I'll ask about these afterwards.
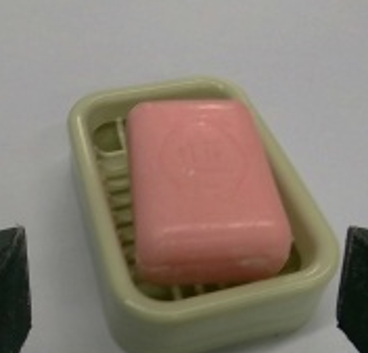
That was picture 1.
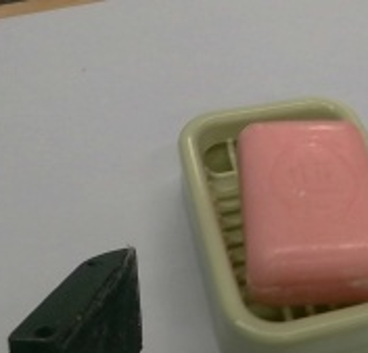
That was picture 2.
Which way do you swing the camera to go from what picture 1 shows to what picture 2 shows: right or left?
Left.
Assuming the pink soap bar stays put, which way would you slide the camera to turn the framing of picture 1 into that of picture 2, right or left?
Left.
